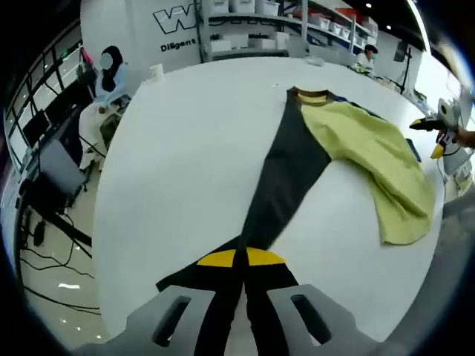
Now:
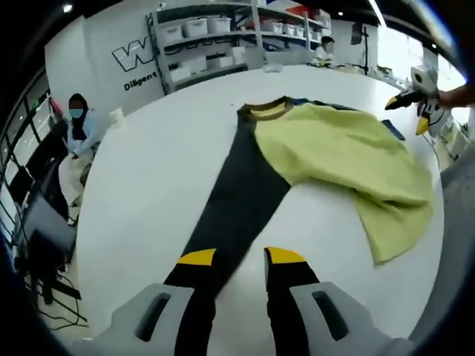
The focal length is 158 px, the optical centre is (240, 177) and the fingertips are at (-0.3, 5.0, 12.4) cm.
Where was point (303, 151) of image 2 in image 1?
[342, 135]
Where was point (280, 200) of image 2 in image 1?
[323, 169]
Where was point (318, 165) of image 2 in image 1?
[353, 148]
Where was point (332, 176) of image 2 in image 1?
[363, 160]
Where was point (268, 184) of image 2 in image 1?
[314, 153]
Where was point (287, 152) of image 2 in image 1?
[329, 132]
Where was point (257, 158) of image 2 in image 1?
[305, 131]
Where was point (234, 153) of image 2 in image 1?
[285, 122]
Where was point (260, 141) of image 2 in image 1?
[306, 119]
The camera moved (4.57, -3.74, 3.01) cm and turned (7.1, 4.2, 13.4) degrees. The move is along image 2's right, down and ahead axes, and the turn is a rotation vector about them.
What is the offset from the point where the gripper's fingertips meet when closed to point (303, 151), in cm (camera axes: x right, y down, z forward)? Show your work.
Match in image 1: (342, 135)
Lens distortion: too large to triangulate
Estimated depth ≈ 19.6 cm
Right of the camera ≈ 8.3 cm
Down from the camera ≈ -3.4 cm
Offset = (right, down, depth) − fingertips = (8.3, -3.4, 19.6) − (-0.3, 5.0, 12.4) = (8.6, -8.4, 7.2) cm
Between the fingers? no
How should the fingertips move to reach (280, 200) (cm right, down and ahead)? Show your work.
Match in image 1: (323, 169)
Lens distortion: too large to triangulate
Estimated depth ≈ 17.7 cm
Right of the camera = (x − centre x) × depth / focal length = (280 − 240) × 17.7 / 158 = 4.5 cm
Down from the camera = (y − centre y) × depth / focal length = (200 − 177) × 17.7 / 158 = 2.6 cm
Offset = (right, down, depth) − fingertips = (4.5, 2.6, 17.7) − (-0.3, 5.0, 12.4) = (4.8, -2.4, 5.3) cm
Between the fingers? no
